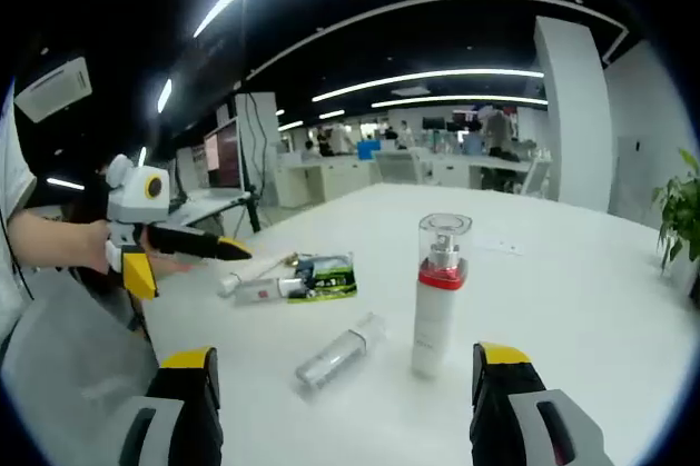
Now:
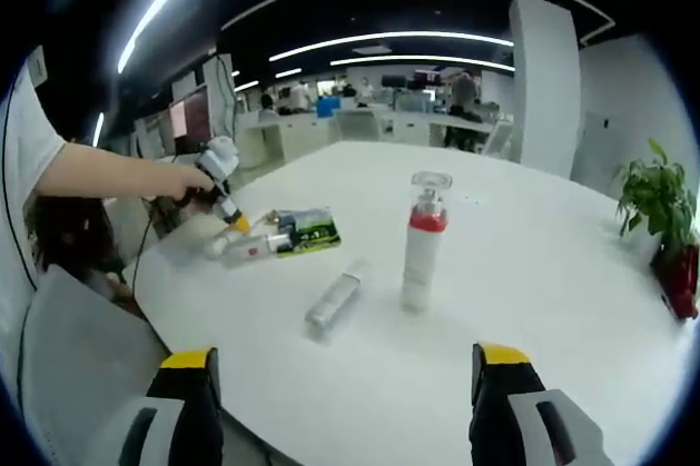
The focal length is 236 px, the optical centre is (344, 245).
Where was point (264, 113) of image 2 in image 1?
[307, 154]
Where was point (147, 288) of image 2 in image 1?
[157, 318]
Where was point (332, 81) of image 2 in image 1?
[374, 124]
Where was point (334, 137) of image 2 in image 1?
[374, 180]
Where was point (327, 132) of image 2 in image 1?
[368, 175]
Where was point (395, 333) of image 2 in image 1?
[396, 403]
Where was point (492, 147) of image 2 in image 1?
[531, 186]
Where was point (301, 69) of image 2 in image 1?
[343, 111]
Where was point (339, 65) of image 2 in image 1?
[380, 107]
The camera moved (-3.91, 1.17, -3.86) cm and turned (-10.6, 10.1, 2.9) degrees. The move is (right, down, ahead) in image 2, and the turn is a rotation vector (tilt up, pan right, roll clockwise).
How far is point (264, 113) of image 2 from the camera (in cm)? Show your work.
In image 1: (307, 154)
Lens distortion: too large to triangulate
Depth by eye ≈ 357.4 cm
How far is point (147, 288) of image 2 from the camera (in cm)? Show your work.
In image 1: (157, 318)
Lens distortion: too large to triangulate
Depth by eye ≈ 35.4 cm
